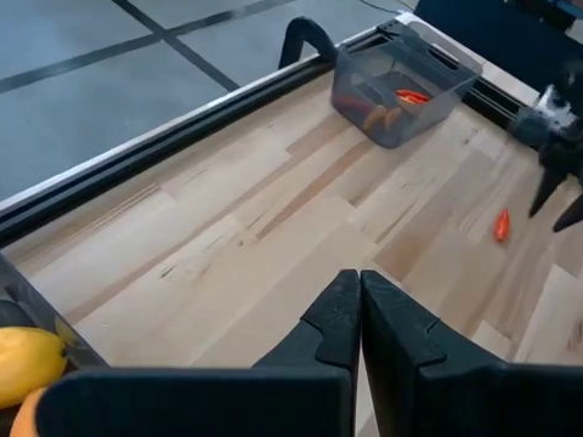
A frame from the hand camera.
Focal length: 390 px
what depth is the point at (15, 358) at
Estimated at 10.2in.
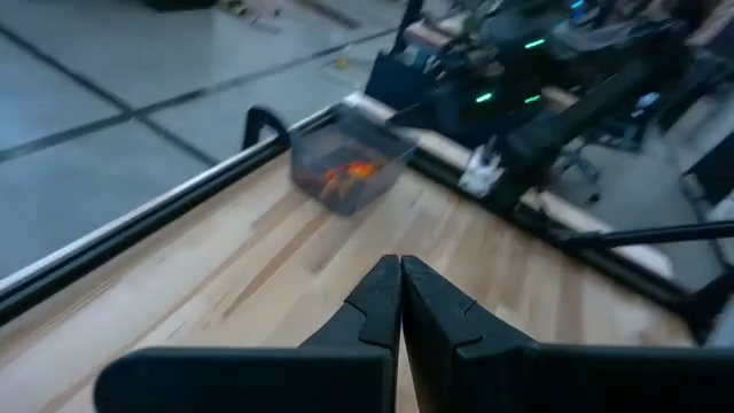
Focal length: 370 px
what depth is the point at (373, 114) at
Estimated at 29.1in.
